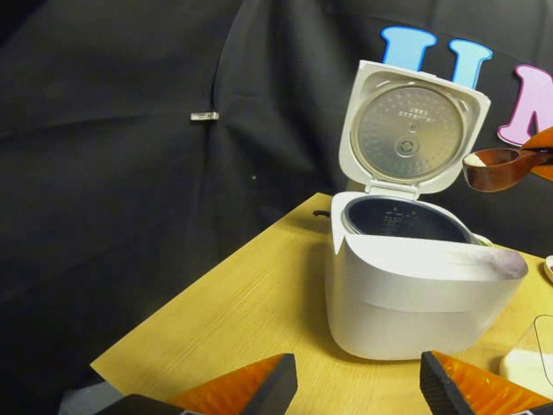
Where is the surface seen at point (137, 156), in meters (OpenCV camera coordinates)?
(-0.410, -0.169, 0.743)

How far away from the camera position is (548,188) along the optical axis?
1.871ft

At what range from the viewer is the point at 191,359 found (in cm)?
31.8

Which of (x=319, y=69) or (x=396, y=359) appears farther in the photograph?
(x=319, y=69)

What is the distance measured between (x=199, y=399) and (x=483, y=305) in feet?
0.95

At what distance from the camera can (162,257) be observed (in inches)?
36.76

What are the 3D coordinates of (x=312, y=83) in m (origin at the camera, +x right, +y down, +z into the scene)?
(0.087, -0.447, 0.821)

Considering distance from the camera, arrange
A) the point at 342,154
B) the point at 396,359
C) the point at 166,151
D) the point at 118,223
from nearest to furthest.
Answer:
the point at 396,359
the point at 342,154
the point at 118,223
the point at 166,151

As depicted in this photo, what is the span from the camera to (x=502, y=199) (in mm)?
660

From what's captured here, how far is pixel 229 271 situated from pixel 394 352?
0.33 m

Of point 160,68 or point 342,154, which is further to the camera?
point 160,68

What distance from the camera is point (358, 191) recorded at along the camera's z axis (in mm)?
543

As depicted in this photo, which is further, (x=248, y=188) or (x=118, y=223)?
(x=248, y=188)

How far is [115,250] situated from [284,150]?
0.64 metres

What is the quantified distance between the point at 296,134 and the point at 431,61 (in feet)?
1.65

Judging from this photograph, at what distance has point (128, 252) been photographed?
2.627 ft

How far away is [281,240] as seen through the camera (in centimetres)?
63.1

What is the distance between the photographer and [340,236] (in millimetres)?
370

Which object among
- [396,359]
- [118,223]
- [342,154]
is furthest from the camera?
[118,223]

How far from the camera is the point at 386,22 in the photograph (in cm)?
66.7

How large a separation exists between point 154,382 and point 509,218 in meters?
0.99

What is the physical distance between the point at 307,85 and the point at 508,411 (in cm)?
94.2

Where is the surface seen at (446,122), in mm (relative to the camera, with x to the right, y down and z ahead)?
(281, -177, 408)
